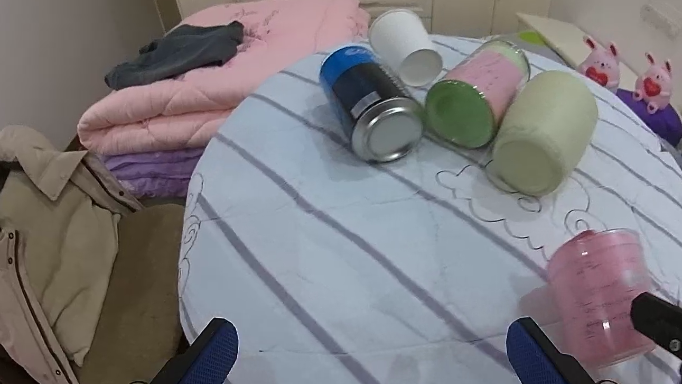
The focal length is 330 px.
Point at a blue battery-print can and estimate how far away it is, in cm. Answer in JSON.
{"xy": [381, 118], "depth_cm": 23.0}
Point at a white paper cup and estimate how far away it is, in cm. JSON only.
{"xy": [399, 37], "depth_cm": 31.8}
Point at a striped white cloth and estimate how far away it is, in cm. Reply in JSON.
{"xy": [370, 290], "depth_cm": 19.7}
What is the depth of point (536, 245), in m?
0.211
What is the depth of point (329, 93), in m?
0.276
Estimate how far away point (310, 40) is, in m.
0.884
